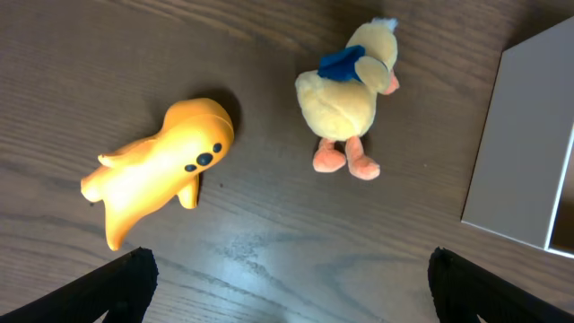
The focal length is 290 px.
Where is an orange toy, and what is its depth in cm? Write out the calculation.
Pixel: (150, 171)
Edges: (105, 210), (231, 122)
Apparent size = √((231 - 105)² + (210 - 122)²) = 154 px
Actual size ≈ 12.9 cm
Distance = focal length · actual size / apparent size = 290 · 12.9 / 154 = 24.3 cm
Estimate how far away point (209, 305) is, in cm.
30.4
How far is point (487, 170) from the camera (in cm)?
28.6
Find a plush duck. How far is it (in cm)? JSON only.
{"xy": [339, 88], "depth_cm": 24.3}
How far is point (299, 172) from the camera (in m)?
0.304
